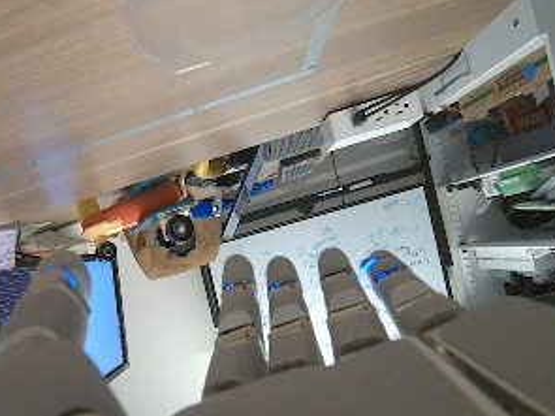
The camera depth at the point at (x=91, y=238) is 0.84 m.
Comparing the point at (x=431, y=174) with the point at (x=147, y=268), the object at greater depth is the point at (x=431, y=174).
From the lens, the point at (x=401, y=191) is about 2.33 m away.
Along the camera's viewing axis, the point at (x=93, y=304) is 1.16 m out.
The camera depth at the point at (x=333, y=32) is 0.44 m.
The depth of the point at (x=540, y=142) is 2.03 m.
The distance of the point at (x=540, y=142) from the point at (x=333, y=32) is about 1.88 m.
